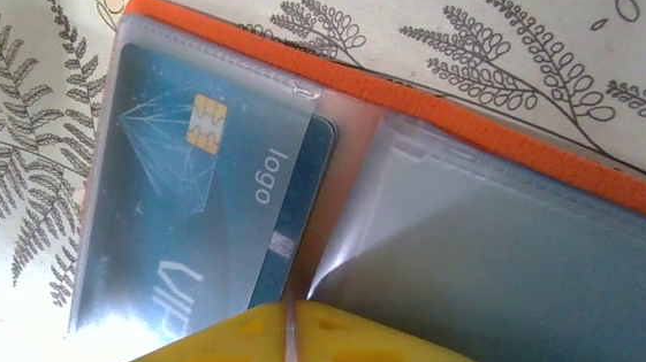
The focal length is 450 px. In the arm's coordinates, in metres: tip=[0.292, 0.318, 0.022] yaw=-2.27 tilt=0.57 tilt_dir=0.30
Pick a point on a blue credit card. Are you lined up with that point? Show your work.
Blue credit card: at (202, 158)
Where the gripper would land: (309, 304)
Gap right in the image ≈ -0.024 m
Gap up in the image ≈ 0.033 m
Image right, in the arm's axes = (cos(yaw), sin(yaw)) = (cos(-2.27), sin(-2.27)) = (-0.644, -0.765)
Image up, in the arm's axes = (-sin(yaw), cos(yaw)) = (0.765, -0.644)
Move = gap right · image right + gap up · image up = -0.024 · (-0.644, -0.765) + 0.033 · (0.765, -0.644) = (0.041, -0.003) m
New position = tip + move = (0.292, 0.318) + (0.041, -0.003) = (0.333, 0.315) m
Distance to move = √(0.041² + (-0.003)²) = 0.041 m
Lined up (within 0.02 m)? 0.041 ≥ 0.02, so no
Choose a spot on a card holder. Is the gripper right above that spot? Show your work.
Card holder: at (424, 218)
Where the gripper would land: (309, 304)
Gap right in the image ≈ 0.026 m
Gap up in the image ≈ 0.025 m
Image right, in the arm's axes = (cos(yaw), sin(yaw)) = (cos(-2.27), sin(-2.27)) = (-0.644, -0.765)
Image up, in the arm's axes = (-sin(yaw), cos(yaw)) = (0.765, -0.644)
Move = gap right · image right + gap up · image up = 0.026 · (-0.644, -0.765) + 0.025 · (0.765, -0.644) = (0.002, -0.036) m
New position = tip + move = (0.292, 0.318) + (0.002, -0.036) = (0.294, 0.282) m
Distance to move = √(0.002² + (-0.036)²) = 0.036 m
Lined up (within 0.02 m)? 0.036 ≥ 0.02, so no
